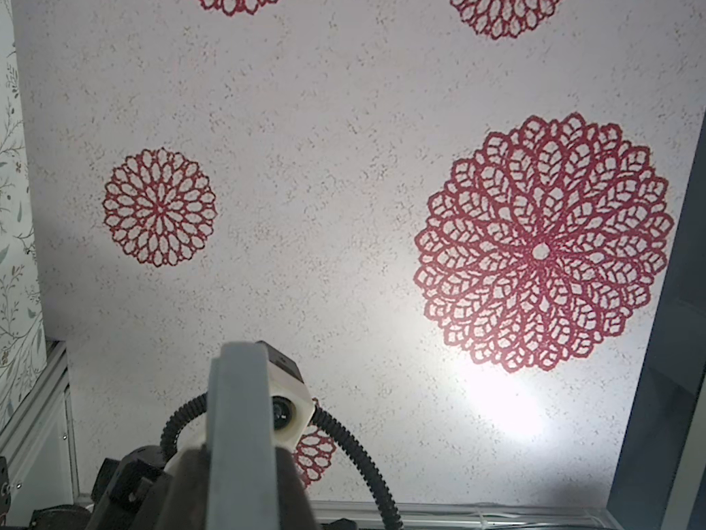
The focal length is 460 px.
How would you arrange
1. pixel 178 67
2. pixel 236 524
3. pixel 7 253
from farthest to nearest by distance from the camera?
1. pixel 178 67
2. pixel 7 253
3. pixel 236 524

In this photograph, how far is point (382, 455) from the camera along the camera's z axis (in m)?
0.864

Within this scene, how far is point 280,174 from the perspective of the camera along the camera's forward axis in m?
0.660

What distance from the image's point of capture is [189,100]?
0.593m

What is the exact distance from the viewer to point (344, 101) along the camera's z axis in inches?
25.47

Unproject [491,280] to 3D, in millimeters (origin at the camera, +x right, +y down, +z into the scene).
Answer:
(200, 18, 794)

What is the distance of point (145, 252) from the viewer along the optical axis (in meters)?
0.648

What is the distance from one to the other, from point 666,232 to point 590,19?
327 mm

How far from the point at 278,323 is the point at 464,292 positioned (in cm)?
29.6

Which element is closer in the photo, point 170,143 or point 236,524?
point 236,524

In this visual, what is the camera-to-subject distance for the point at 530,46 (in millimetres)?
685

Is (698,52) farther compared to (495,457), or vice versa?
(495,457)

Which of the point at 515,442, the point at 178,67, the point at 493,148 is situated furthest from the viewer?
the point at 515,442

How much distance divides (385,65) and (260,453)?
0.634 meters

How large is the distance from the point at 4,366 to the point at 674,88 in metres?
0.953

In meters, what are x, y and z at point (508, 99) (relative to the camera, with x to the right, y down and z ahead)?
(0.209, -0.221, 0.703)

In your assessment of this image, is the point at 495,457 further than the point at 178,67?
Yes

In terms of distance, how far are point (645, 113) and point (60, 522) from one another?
2.858 ft

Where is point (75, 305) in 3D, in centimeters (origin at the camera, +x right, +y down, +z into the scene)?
(-43.5, 6.4, 64.9)

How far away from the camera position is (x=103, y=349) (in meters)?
0.684

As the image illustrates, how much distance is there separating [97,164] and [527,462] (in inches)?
33.71

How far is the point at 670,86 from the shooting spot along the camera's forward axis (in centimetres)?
75.0

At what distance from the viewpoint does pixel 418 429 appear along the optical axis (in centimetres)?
86.2
